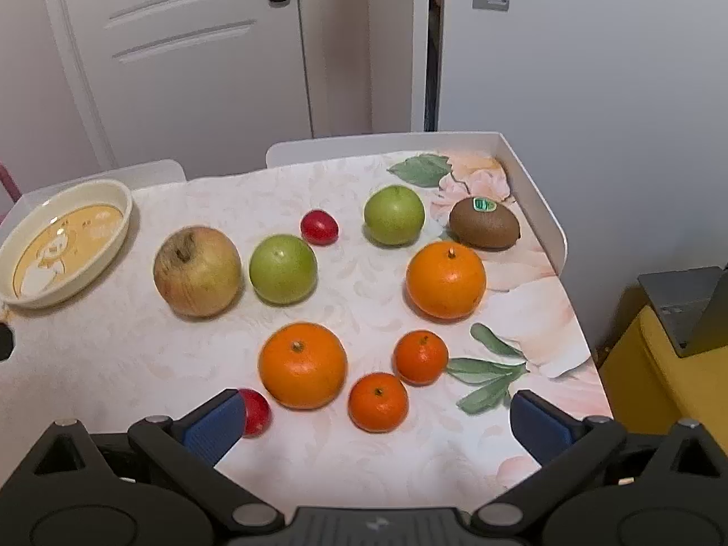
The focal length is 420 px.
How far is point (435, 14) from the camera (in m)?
0.405
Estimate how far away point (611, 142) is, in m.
0.547
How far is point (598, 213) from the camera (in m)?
0.657
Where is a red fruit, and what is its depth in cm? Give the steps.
Position in the image: (319, 227)
Opposite edges: (300, 227), (338, 227)
Apparent span = 338 − 300 = 38 px
True span ≈ 3.4 cm
Depth = focal length × true span / apparent span = 420 × 3.4 / 38 = 37.6 cm
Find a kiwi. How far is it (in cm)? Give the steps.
Position in the image: (481, 222)
Opposite edges: (449, 218), (519, 228)
Apparent span = √((519 − 449)² + (228 − 218)²) = 71 px
True span ≈ 6.4 cm
Depth = focal length × true span / apparent span = 420 × 6.4 / 71 = 37.9 cm
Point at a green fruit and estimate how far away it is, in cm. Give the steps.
Position in the image: (393, 212)
Opposite edges: (365, 220), (424, 210)
Apparent span = √((424 − 365)² + (220 − 210)²) = 60 px
True span ≈ 5.2 cm
Depth = focal length × true span / apparent span = 420 × 5.2 / 60 = 36.4 cm
